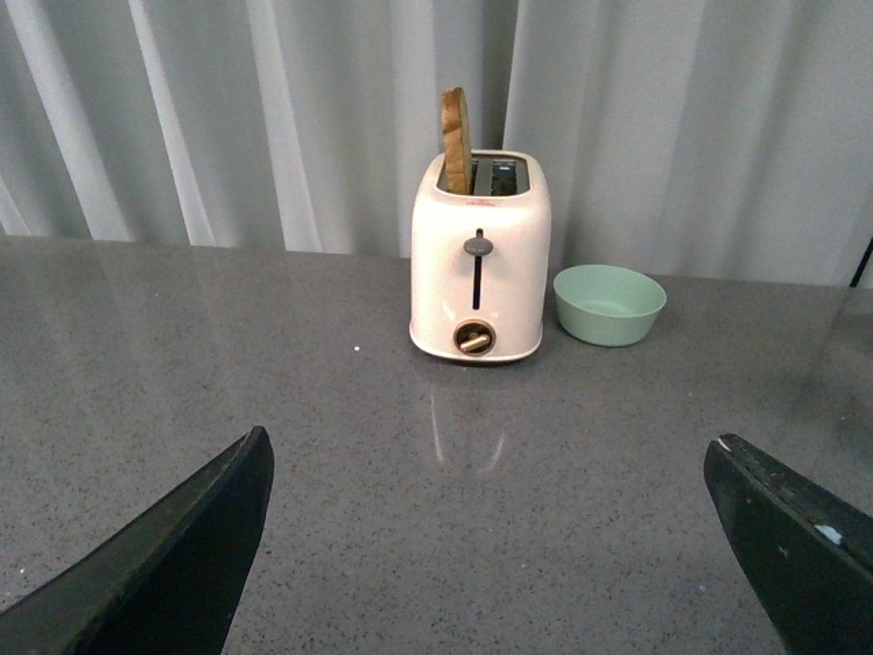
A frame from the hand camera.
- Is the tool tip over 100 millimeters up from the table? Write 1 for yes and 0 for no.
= 1
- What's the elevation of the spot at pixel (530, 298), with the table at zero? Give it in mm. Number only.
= 83
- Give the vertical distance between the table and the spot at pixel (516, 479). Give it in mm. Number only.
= 0
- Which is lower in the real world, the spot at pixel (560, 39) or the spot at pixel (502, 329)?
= spot at pixel (502, 329)
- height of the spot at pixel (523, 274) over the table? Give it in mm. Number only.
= 109
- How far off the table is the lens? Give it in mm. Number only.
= 308
